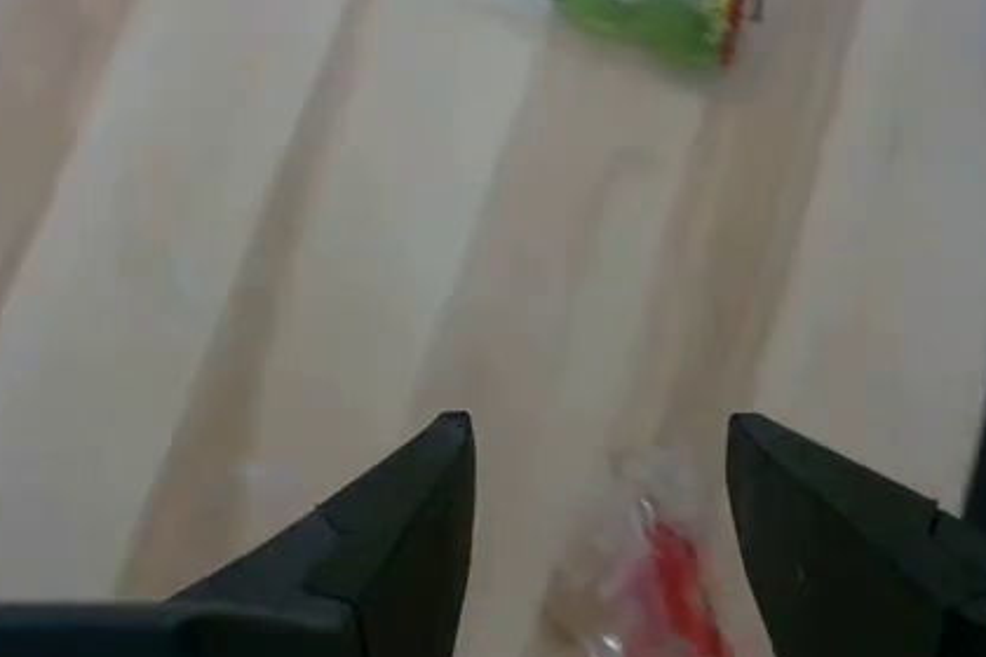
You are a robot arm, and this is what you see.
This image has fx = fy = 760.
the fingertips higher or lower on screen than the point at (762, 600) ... Higher
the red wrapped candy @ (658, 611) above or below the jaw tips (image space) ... Below
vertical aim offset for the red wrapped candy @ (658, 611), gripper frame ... Down 7.0 centimetres
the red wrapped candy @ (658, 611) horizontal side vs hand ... Right
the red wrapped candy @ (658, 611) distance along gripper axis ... 4.5 centimetres
